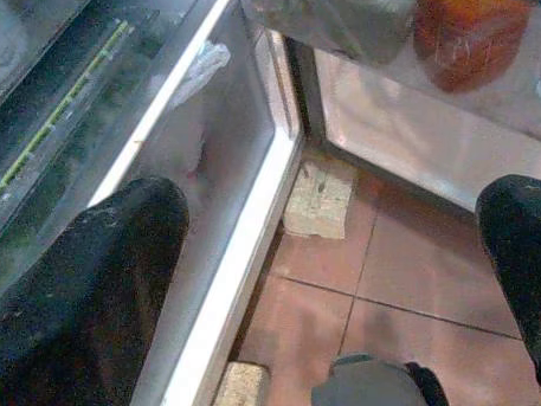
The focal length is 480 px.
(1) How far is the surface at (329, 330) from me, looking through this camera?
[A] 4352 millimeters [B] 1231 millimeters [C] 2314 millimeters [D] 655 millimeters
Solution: [D]
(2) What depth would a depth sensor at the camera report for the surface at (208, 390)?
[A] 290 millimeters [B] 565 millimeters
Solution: [B]
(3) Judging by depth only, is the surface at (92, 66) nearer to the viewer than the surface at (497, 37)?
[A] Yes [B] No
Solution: [B]
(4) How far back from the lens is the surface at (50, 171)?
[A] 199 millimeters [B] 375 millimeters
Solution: [B]
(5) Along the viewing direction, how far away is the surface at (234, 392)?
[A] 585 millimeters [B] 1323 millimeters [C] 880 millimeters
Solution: [A]
